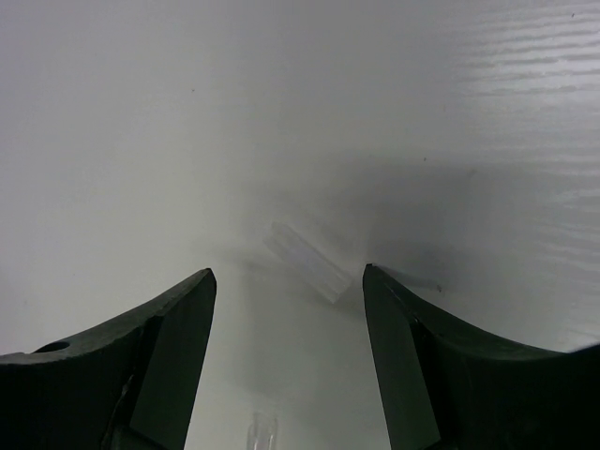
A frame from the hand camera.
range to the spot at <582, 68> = 10.8 centimeters
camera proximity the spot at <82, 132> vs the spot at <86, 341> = The spot at <86, 341>
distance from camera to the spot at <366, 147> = 14.2 centimeters
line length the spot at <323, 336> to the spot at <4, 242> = 26.6 centimeters
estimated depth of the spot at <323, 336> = 16.6 centimeters
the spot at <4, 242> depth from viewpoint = 28.0 centimeters
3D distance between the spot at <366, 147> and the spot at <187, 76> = 9.4 centimeters
